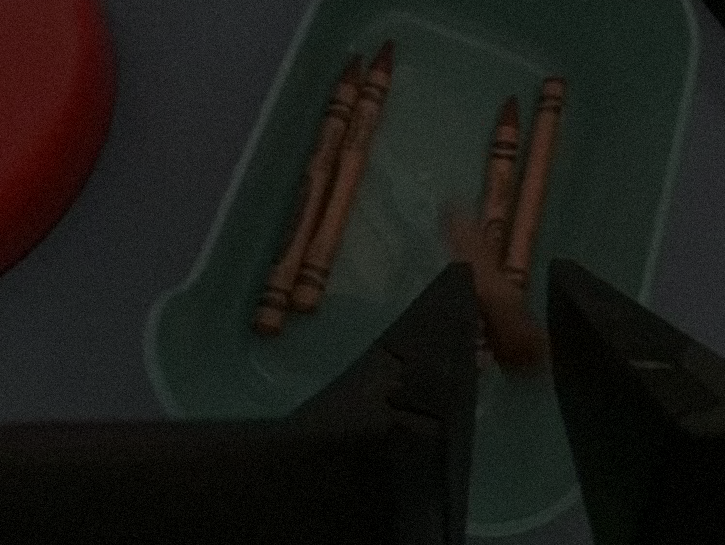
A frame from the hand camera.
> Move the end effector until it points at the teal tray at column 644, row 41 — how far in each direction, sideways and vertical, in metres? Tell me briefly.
The offset is 0.046 m right and 0.032 m up.
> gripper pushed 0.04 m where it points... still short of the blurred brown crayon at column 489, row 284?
yes
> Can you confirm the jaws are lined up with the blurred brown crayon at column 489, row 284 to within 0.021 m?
no
